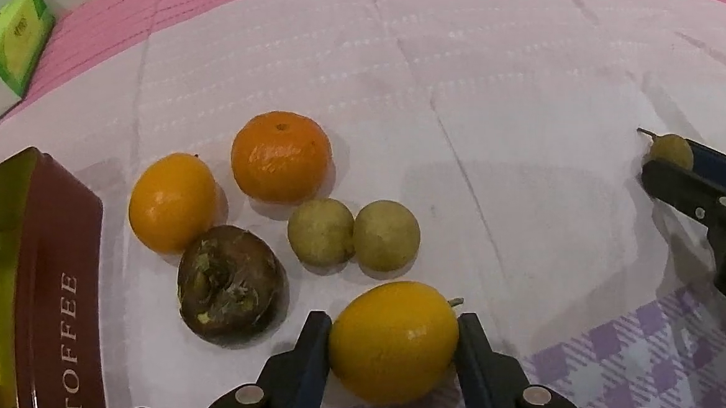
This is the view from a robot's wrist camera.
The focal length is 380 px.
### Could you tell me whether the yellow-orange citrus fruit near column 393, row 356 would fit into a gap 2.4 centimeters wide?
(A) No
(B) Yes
A

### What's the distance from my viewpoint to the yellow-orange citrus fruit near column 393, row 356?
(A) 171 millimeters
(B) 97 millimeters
B

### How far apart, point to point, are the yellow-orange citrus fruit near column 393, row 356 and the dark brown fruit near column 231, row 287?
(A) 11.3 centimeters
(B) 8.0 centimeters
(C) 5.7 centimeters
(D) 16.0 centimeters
C

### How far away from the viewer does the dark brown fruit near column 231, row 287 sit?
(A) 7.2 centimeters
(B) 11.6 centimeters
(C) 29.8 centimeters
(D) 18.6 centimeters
B

